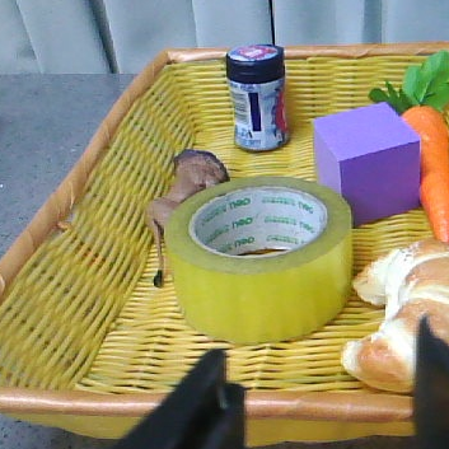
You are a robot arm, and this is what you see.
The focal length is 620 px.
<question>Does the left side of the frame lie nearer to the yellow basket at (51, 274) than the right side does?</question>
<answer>Yes</answer>
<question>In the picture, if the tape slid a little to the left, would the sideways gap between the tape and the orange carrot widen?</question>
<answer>Yes</answer>
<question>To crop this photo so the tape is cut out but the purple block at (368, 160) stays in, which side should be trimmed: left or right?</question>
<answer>Left</answer>
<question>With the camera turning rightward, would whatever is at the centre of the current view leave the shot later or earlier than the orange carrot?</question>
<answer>Earlier</answer>
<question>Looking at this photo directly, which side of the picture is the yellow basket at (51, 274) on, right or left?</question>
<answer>Left</answer>
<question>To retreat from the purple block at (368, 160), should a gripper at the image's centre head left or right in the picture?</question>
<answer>Left</answer>
